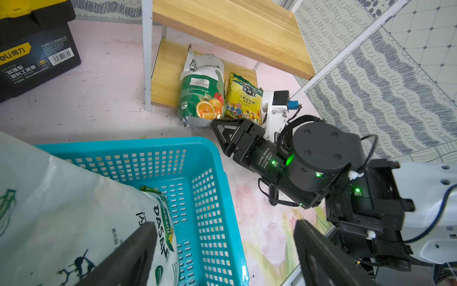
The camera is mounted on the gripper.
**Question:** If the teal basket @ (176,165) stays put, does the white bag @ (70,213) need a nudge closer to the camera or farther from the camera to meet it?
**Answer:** farther

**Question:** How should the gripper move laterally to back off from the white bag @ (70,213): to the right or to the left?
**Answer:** right

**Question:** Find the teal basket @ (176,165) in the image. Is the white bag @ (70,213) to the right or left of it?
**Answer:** left

